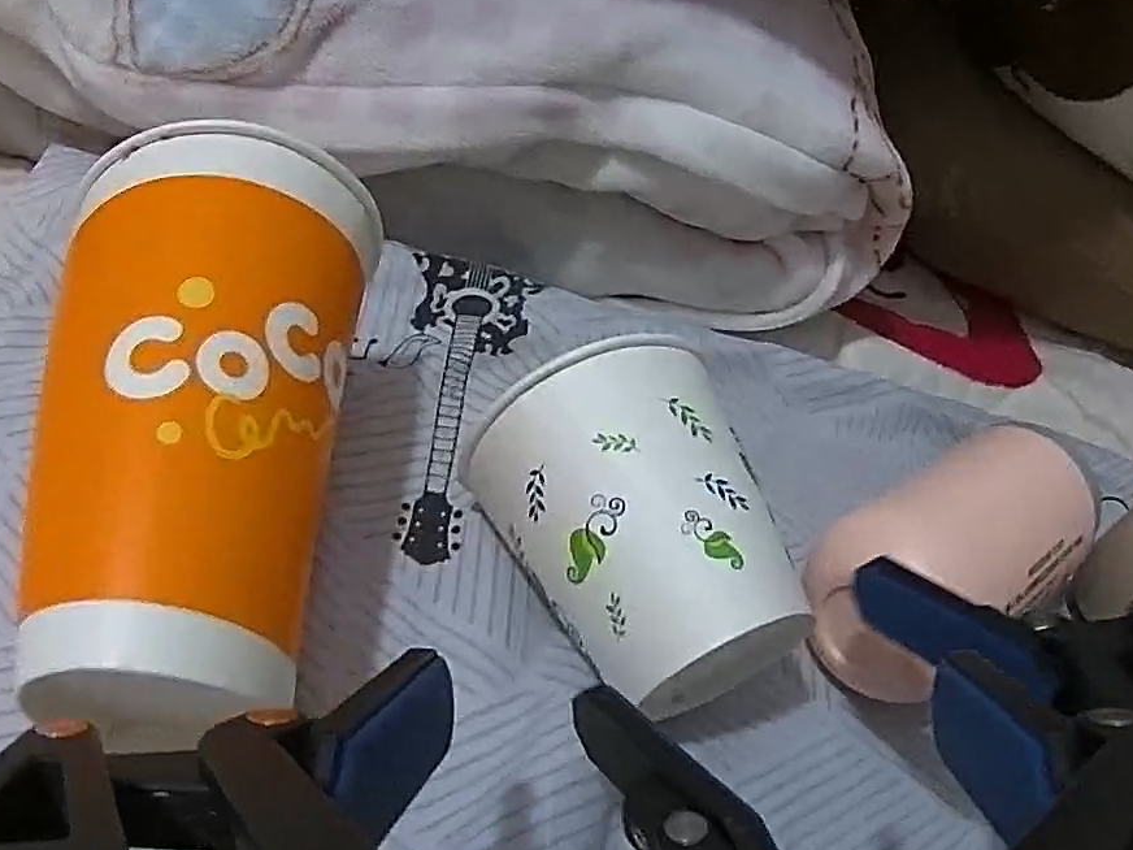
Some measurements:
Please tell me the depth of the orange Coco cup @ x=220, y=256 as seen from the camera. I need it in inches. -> 7.7 inches
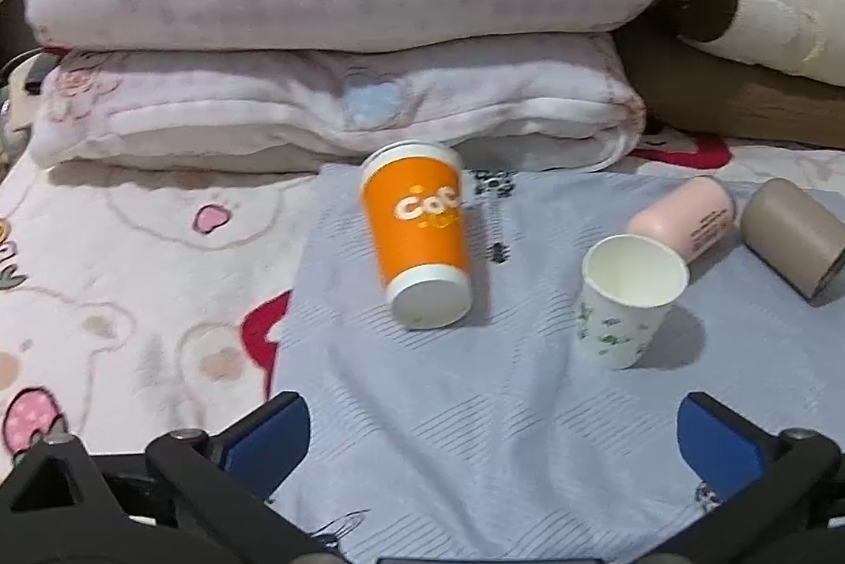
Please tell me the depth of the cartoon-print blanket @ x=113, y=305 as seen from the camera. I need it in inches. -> 16.5 inches
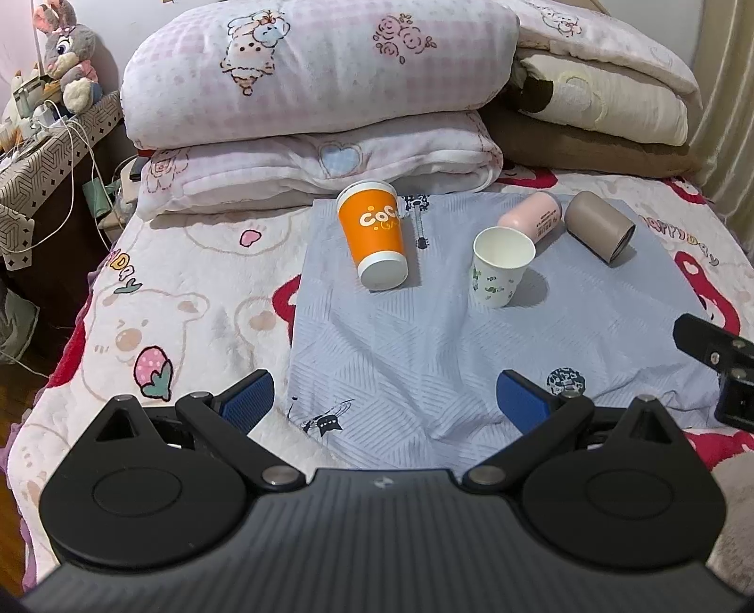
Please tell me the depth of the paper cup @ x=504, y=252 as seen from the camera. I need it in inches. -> 15.6 inches
